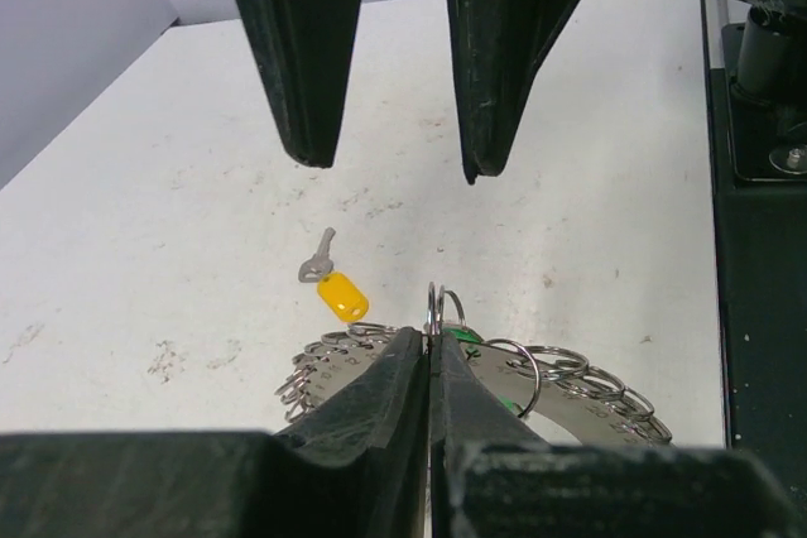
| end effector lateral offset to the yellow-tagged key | left 7.3 centimeters |
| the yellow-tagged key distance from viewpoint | 38.0 centimeters |
